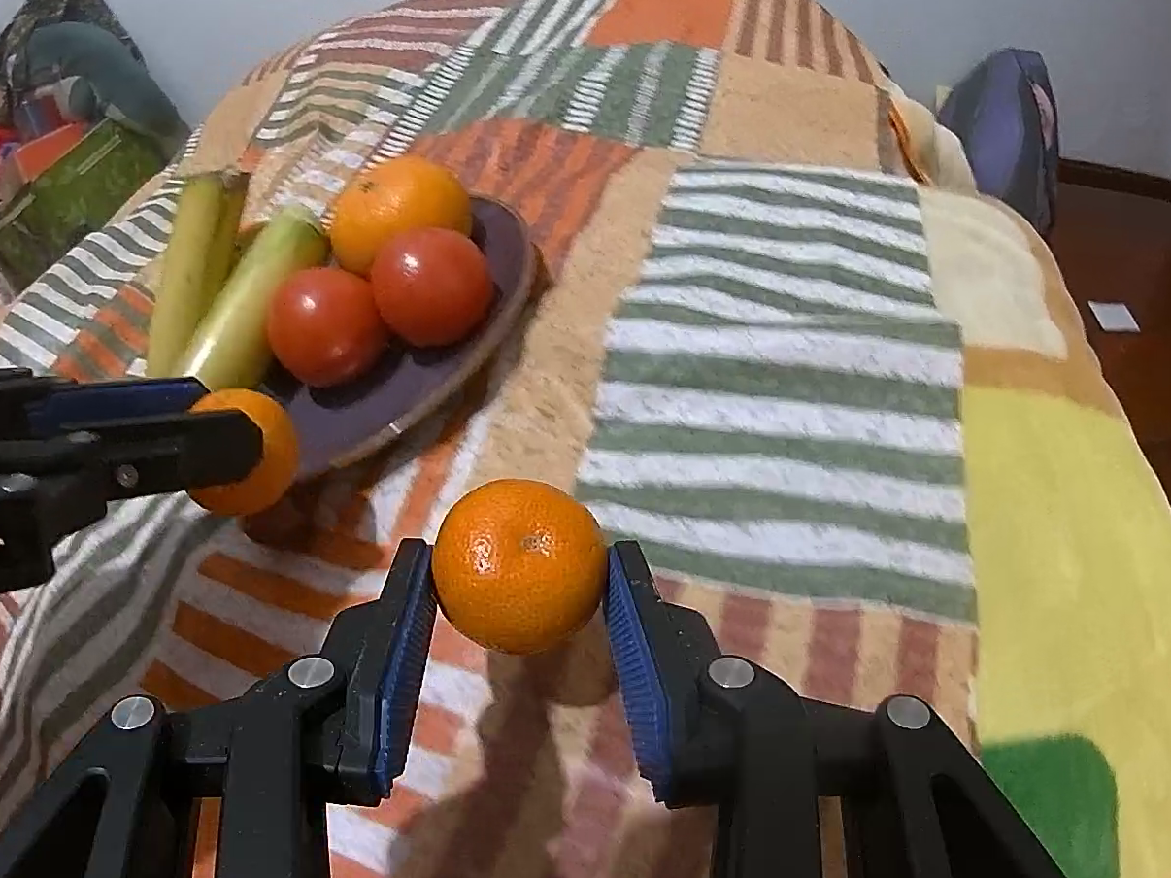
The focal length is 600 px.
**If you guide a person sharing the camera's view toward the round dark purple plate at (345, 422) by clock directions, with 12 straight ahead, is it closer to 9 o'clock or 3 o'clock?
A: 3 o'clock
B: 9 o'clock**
B

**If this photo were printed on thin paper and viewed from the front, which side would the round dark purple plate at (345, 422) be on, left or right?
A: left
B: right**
A

